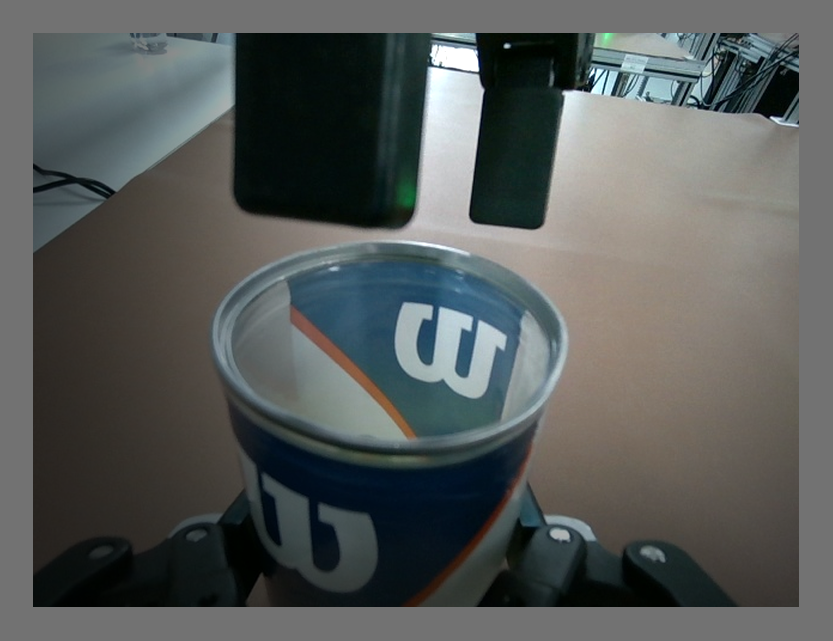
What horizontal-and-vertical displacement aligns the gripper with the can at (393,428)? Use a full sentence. To point right at the can at (393,428), I need to shift 0.001 m right and 0.026 m up.
